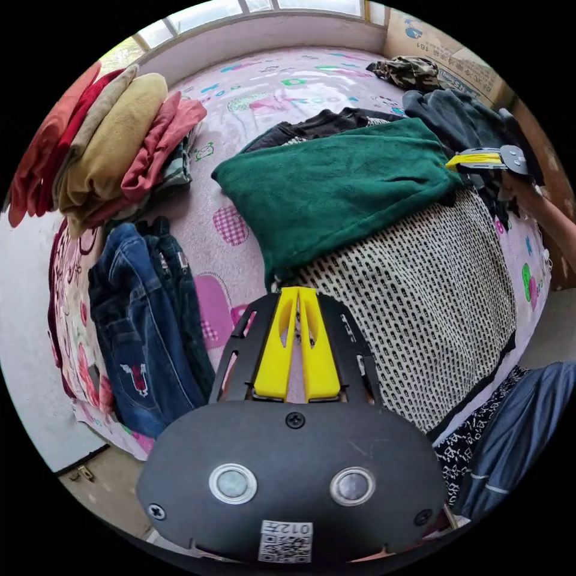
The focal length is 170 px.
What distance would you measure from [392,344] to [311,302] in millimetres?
183

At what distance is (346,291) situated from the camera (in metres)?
0.219

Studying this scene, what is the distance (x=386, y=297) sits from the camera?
21.2 centimetres

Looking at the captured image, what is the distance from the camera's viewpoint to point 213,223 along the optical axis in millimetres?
259

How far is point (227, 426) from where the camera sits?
44 mm

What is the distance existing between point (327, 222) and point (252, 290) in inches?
5.61

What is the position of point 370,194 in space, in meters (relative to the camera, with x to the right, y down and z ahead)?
(0.116, -0.145, 0.206)

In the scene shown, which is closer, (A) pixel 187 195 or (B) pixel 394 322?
(B) pixel 394 322

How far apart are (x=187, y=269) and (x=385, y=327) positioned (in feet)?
1.059

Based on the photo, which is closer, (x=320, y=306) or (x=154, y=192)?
(x=320, y=306)

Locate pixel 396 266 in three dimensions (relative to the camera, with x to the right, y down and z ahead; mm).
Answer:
(151, -38, 213)

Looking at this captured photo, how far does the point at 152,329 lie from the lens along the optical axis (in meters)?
0.167

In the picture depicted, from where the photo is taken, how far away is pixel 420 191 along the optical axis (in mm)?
197

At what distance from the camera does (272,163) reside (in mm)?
215

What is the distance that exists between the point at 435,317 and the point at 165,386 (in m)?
0.406

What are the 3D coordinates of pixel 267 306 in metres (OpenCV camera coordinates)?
(-0.015, 0.008, 0.103)

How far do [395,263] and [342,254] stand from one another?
8.4 centimetres

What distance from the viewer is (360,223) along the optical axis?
8.26 inches

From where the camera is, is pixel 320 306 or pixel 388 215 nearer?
pixel 320 306

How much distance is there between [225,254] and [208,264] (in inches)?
1.37

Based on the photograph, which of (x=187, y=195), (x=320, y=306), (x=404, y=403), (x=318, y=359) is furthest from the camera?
(x=187, y=195)

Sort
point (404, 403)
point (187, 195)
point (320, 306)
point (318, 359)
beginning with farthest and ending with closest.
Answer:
point (187, 195) → point (404, 403) → point (320, 306) → point (318, 359)

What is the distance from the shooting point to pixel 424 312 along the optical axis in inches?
7.90
